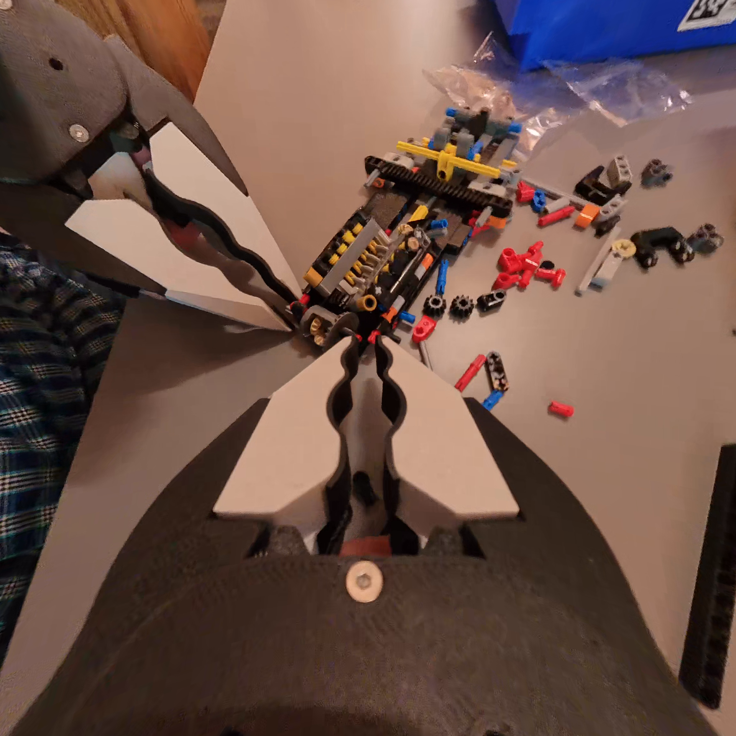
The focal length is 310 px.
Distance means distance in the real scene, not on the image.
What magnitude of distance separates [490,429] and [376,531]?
8.8 cm

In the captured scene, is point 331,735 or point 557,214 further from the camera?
point 557,214

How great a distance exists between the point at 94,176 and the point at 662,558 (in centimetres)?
29.6

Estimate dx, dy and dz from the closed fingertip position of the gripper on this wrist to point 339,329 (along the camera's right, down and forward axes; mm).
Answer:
(-15, -4, 2)

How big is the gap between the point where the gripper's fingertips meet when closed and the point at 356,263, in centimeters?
4.4

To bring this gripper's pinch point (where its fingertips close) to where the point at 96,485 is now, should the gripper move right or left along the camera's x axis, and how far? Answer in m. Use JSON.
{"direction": "left", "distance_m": 0.141}

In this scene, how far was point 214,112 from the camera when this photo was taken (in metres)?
0.275

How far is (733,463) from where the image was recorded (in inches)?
5.32

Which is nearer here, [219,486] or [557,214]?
[219,486]

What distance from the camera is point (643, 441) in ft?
0.487

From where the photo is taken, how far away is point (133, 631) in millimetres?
47

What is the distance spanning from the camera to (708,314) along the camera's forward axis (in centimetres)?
16.9

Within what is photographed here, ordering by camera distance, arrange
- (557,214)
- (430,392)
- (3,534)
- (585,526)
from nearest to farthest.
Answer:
(585,526) < (430,392) < (3,534) < (557,214)

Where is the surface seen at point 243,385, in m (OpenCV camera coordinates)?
(-0.071, 0.010, 0.175)

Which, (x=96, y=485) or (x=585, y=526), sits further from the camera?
(x=96, y=485)

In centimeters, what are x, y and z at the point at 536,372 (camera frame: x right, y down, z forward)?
(9.0, 0.2, 16.5)

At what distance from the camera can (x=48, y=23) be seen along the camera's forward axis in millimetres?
115

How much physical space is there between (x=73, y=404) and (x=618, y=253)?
33.2cm

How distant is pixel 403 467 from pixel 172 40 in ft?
2.265

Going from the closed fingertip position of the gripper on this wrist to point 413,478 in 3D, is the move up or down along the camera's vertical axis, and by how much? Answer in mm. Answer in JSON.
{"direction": "down", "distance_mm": 40}

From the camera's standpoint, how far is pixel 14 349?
17.0 centimetres

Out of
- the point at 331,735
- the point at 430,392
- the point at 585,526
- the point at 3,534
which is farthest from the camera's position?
the point at 3,534

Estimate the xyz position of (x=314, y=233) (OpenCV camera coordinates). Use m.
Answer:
(-0.037, -0.093, 0.214)

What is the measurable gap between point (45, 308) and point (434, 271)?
28.2cm

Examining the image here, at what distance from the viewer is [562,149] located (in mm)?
225

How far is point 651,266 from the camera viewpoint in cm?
18.3

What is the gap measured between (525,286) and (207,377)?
193 mm
